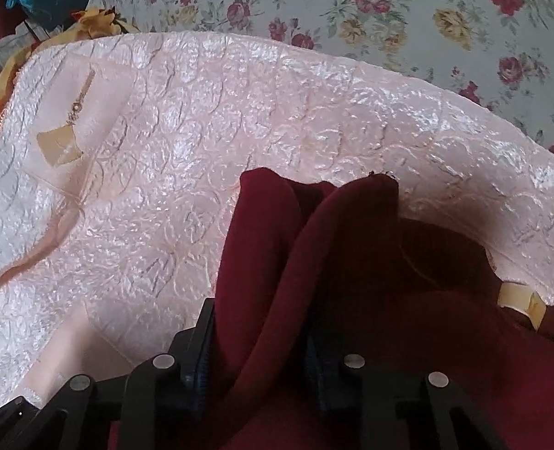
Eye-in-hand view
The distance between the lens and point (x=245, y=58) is 18cm.
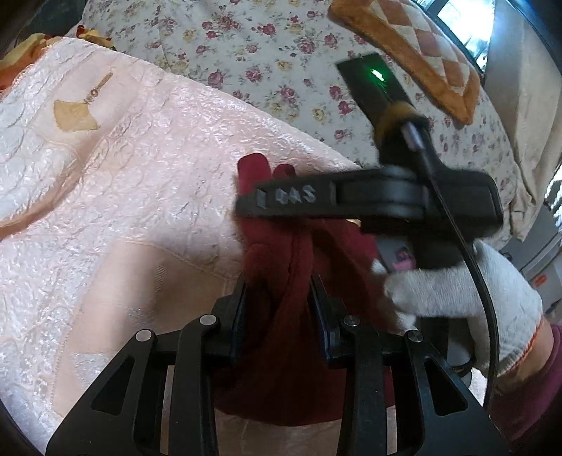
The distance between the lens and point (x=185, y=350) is 6cm.
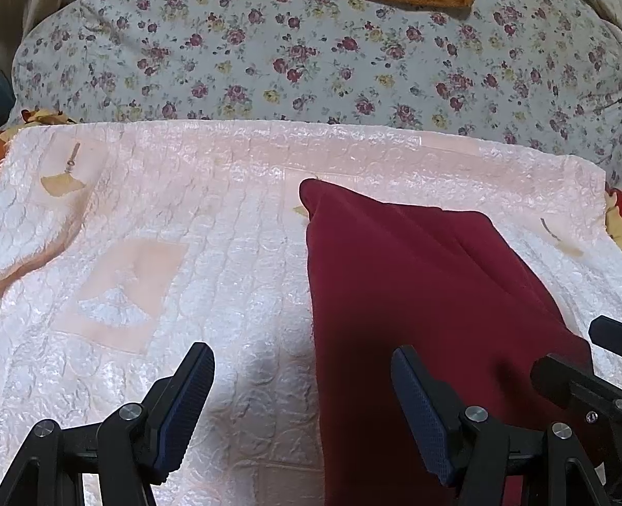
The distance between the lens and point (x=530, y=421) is 12cm.
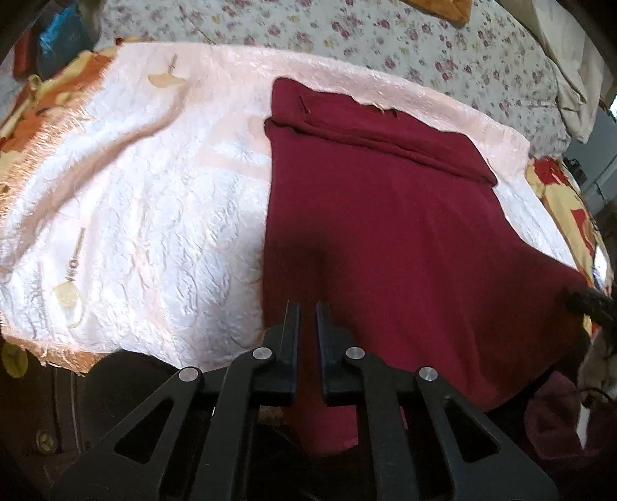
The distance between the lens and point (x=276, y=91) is 30cm.
